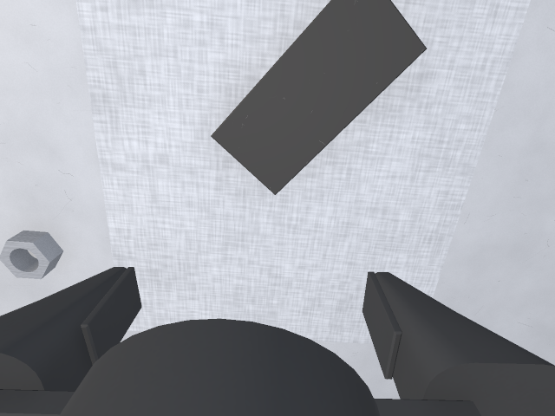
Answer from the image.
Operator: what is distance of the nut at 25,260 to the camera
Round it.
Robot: 0.24 m
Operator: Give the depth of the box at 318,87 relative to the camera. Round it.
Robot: 0.18 m
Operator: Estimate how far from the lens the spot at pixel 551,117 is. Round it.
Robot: 0.21 m
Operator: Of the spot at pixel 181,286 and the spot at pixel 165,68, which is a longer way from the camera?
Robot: the spot at pixel 181,286
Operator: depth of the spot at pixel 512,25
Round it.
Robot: 0.19 m
